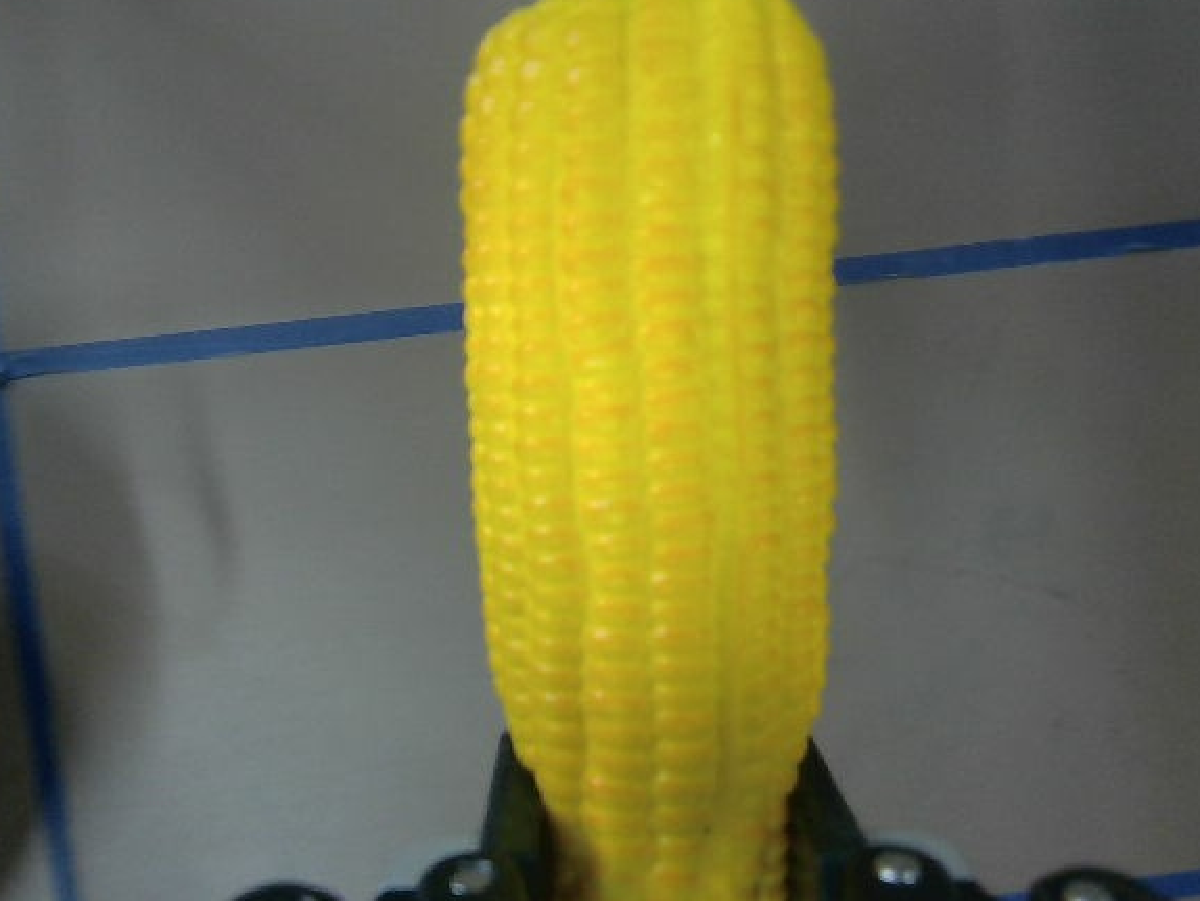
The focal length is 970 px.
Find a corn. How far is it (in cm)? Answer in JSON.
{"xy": [651, 132], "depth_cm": 11.5}
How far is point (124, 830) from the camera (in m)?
0.360
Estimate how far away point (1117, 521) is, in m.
0.361
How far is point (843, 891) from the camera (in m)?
0.114
